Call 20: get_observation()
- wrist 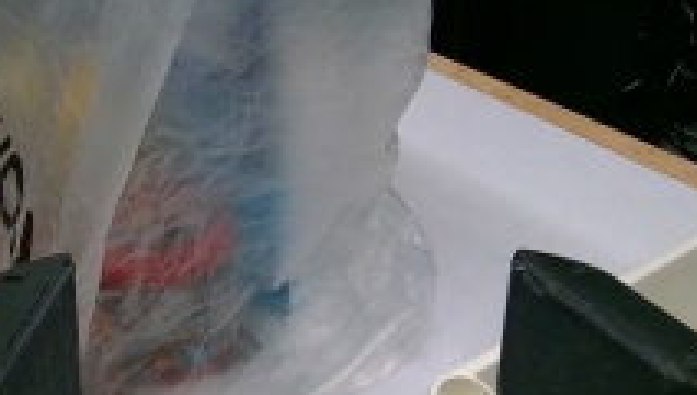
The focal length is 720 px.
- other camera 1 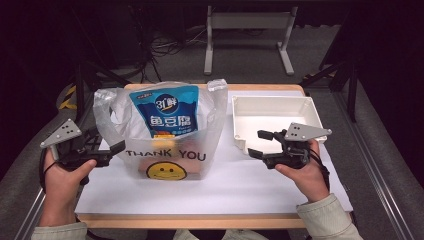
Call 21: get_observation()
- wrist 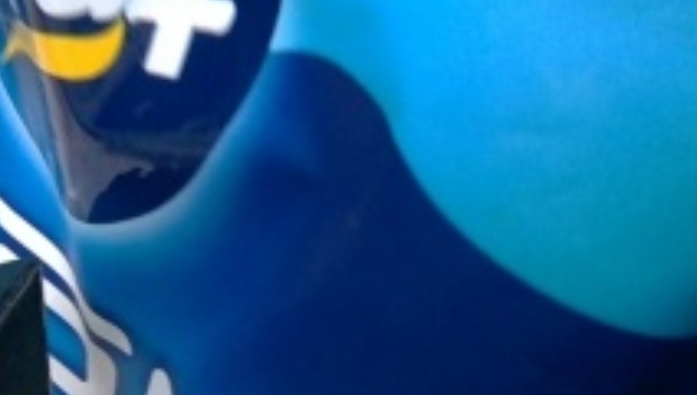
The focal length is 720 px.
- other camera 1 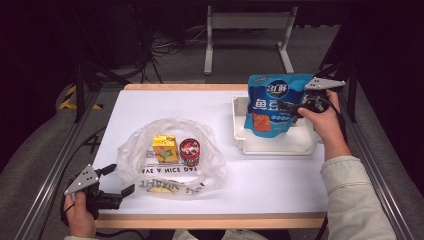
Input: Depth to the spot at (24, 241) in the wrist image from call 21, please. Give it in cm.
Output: 10.1 centimeters
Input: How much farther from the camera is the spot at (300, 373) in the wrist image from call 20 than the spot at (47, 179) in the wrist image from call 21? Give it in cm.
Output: 20.0 centimeters
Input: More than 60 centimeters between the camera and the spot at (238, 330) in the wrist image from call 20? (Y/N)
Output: N
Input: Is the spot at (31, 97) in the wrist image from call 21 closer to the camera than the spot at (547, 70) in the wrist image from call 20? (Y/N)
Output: Y
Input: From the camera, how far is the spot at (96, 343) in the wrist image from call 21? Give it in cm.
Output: 8.7 centimeters
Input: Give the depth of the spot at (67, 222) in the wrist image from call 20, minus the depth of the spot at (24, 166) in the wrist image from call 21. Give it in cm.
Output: 10.1 centimeters
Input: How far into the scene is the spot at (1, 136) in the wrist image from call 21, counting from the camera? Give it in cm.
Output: 10.6 centimeters
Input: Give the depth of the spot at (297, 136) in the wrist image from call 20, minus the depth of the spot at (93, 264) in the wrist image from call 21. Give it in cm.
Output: 16.2 centimeters
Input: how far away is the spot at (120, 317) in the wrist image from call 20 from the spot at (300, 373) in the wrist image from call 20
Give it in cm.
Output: 8.1 centimeters
